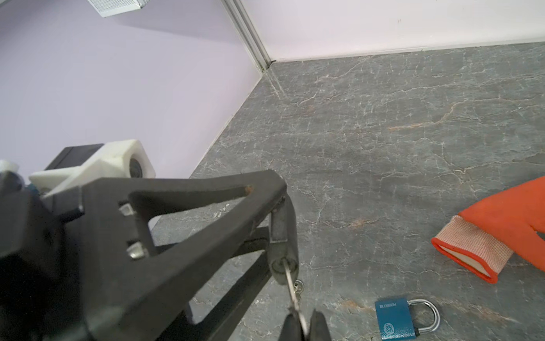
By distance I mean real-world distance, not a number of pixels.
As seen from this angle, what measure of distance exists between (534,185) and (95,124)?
0.68 m

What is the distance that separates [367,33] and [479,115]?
0.31m

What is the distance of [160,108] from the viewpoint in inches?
24.13

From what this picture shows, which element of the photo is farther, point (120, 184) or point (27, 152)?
point (27, 152)

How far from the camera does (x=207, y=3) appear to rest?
667 millimetres

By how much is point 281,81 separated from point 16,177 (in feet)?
2.06

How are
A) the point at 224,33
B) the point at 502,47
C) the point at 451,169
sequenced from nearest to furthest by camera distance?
1. the point at 451,169
2. the point at 502,47
3. the point at 224,33

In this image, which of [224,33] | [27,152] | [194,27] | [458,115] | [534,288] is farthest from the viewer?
[224,33]

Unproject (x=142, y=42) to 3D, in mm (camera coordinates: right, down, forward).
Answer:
(-261, -244, 579)

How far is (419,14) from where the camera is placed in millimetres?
477

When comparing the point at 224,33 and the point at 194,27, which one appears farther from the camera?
the point at 224,33

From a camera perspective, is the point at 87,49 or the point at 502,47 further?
the point at 87,49

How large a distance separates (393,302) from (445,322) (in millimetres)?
51

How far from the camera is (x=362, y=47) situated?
582 mm

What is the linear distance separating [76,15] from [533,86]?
0.74 m

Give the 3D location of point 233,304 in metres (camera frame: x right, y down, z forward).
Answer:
(-0.017, 0.058, 0.123)

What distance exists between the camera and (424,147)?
0.37m

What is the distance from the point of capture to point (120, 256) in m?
0.09

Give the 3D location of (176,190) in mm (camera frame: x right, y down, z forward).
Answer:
(-40, 8, 118)

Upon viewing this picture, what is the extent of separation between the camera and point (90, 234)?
0.306 ft

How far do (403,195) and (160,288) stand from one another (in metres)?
0.34

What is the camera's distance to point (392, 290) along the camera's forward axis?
28.6 cm

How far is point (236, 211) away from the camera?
0.11 metres
